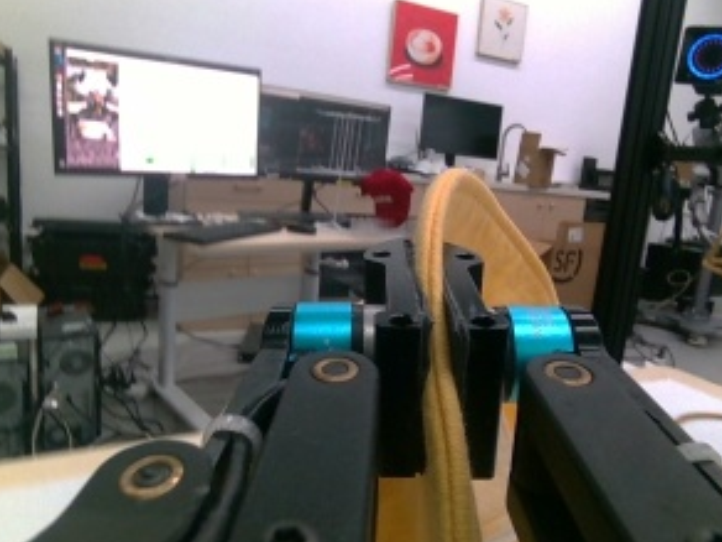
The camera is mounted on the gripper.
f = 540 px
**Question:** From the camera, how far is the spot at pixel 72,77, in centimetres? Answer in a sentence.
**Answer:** The camera sees the spot at pixel 72,77 at a depth of 147.9 centimetres.

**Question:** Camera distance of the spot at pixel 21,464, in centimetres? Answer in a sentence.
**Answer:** The range from the camera to the spot at pixel 21,464 is 43.4 centimetres.

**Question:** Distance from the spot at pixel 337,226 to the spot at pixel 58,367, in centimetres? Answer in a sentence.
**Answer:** As the crow flies, the spot at pixel 58,367 to the spot at pixel 337,226 is 98.4 centimetres.

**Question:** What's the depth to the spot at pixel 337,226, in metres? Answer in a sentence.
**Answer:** From the viewpoint of this photo, the spot at pixel 337,226 is 1.953 metres away.

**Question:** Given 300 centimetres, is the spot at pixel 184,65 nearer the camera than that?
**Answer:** Yes

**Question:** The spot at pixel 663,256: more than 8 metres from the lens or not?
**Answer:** No

